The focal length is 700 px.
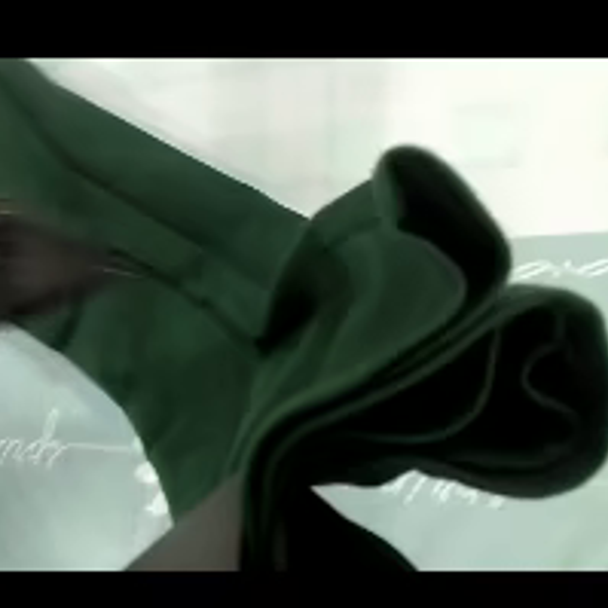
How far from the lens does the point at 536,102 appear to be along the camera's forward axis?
408 millimetres

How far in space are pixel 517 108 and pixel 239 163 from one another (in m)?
0.173

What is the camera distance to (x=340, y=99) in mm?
451

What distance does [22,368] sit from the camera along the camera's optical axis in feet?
1.650

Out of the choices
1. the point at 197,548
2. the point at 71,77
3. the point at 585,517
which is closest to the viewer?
the point at 197,548

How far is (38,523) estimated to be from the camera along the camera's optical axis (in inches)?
19.13

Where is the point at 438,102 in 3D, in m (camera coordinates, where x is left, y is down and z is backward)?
(-0.078, -0.118, -0.428)

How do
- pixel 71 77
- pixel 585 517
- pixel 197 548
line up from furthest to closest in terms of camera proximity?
pixel 71 77 → pixel 585 517 → pixel 197 548

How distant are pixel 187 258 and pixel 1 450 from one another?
0.725ft

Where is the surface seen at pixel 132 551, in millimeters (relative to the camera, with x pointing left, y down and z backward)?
(115, 167, -456)

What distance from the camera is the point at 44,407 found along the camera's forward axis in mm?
494

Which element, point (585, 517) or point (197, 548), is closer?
point (197, 548)

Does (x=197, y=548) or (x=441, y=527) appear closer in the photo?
(x=197, y=548)

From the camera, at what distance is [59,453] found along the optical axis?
485 millimetres

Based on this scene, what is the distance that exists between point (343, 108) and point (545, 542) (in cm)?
27.9

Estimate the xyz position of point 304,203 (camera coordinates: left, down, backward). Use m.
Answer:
(0.000, -0.064, -0.451)

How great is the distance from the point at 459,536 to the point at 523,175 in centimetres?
20.4

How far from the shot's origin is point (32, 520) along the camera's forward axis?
1.601 ft

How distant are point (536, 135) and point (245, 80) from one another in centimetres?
19.0

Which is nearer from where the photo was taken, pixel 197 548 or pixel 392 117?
pixel 197 548

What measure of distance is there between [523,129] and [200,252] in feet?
0.645

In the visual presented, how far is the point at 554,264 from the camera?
392 millimetres

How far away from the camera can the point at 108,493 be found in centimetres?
46.8
